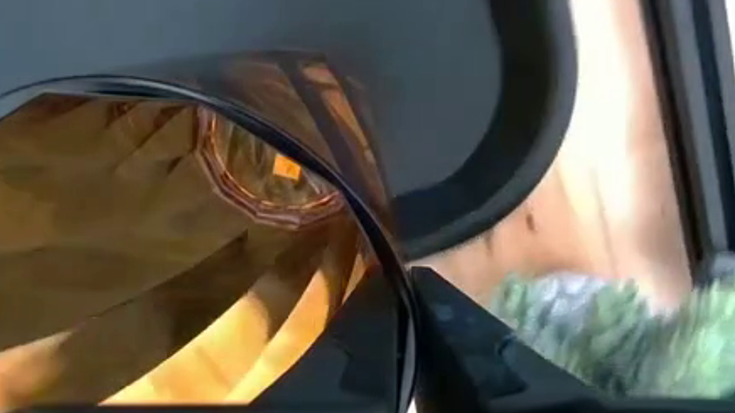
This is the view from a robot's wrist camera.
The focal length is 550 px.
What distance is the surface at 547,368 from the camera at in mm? 67 millimeters
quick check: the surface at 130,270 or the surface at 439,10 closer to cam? The surface at 130,270
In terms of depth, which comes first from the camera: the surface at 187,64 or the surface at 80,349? The surface at 80,349
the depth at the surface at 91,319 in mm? 125 millimeters
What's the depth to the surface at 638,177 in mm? 237 millimeters
